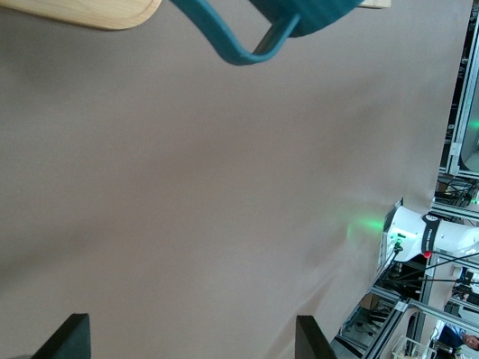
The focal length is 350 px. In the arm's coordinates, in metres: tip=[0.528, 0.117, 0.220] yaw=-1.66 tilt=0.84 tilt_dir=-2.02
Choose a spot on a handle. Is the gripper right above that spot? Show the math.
Handle: at (236, 52)
Going straight down, the gripper lands at: (24, 203)
Error right in the image ≈ 0.030 m
Error up in the image ≈ 0.118 m
Image right, in the arm's axes = (cos(yaw), sin(yaw)) = (cos(-1.66), sin(-1.66)) = (-0.089, -0.996)
Image up, in the arm's axes = (-sin(yaw), cos(yaw)) = (0.996, -0.089)
Move = error right × image right + error up × image up = 0.030 × (-0.089, -0.996) + 0.118 × (0.996, -0.089) = (0.115, -0.040) m
New position = tip + move = (0.528, 0.117) + (0.115, -0.040) = (0.643, 0.077) m
Length of the move = √(0.115² + (-0.040)²) = 0.122 m
Lined up (within 0.02 m)? 0.122 ≥ 0.02, so no
